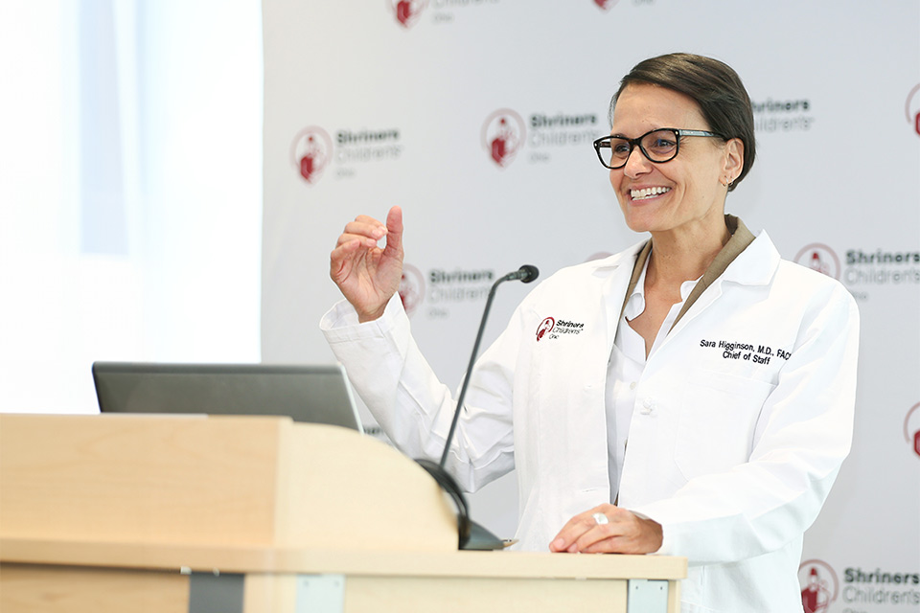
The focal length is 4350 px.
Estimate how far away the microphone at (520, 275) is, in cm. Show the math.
Edges: (500, 278), (537, 278)
True size across the line of sight ≈ 4.2 cm
Size in the image = 537 - 500 = 37 px
Depth = focal length · true size / size in the image = 4350 · 4.2 / 37 = 493.8 cm
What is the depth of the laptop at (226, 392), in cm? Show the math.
Edges: (94, 379), (354, 399)
True size across the line of sight ≈ 28.6 cm
Size in the image = √((354 - 94)² + (399 - 379)²) = 261 px
Depth = focal length · true size / size in the image = 4350 · 28.6 / 261 = 476.7 cm
